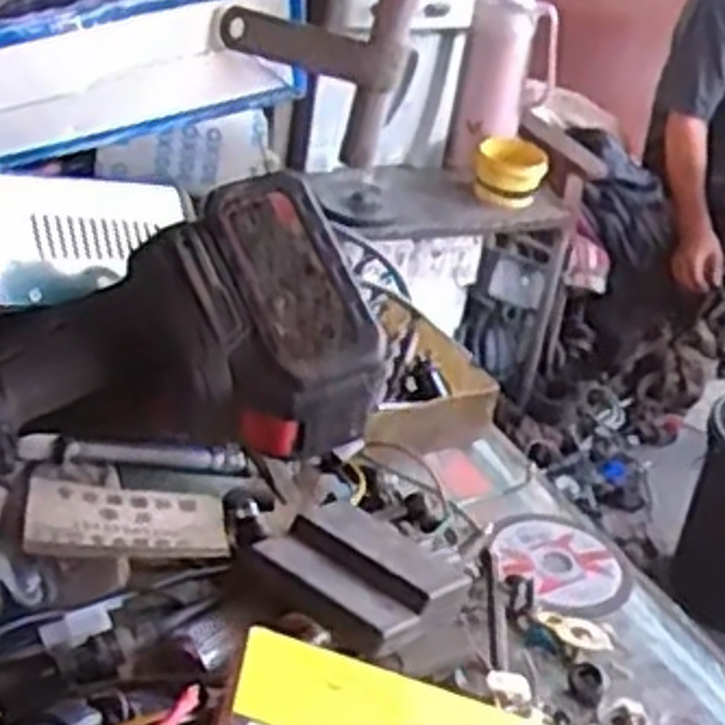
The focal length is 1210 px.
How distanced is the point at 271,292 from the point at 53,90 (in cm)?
29.8

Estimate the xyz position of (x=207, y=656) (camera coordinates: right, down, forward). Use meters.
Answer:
(-0.065, 0.124, 0.505)

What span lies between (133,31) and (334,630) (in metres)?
0.41

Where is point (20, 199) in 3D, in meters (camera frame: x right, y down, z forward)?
(-0.149, -0.071, 0.527)

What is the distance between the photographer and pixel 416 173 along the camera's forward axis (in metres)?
2.19

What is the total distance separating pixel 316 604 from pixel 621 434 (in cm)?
199.4

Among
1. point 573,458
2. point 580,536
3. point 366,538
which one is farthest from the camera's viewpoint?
point 573,458

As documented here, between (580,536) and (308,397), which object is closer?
(308,397)

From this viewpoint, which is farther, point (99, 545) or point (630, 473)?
point (630, 473)

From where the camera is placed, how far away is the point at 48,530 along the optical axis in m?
0.52

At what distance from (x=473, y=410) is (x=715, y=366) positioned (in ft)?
7.01

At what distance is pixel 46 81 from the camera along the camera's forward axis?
72.4cm

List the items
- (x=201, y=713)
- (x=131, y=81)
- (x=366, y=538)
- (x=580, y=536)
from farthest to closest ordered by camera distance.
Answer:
1. (x=131, y=81)
2. (x=580, y=536)
3. (x=366, y=538)
4. (x=201, y=713)

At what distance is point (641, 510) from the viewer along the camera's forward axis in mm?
2265

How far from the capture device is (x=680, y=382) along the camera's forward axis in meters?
2.62

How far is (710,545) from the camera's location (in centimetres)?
198.1

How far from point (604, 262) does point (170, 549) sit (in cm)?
194.3

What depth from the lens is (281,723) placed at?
0.43 meters

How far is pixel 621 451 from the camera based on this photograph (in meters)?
2.40

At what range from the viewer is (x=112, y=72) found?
75.1cm

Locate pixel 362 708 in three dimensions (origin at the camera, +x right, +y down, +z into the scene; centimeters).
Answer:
(0.0, 13.0, 45.1)

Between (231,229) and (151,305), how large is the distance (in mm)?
49

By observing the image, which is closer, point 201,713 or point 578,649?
point 201,713
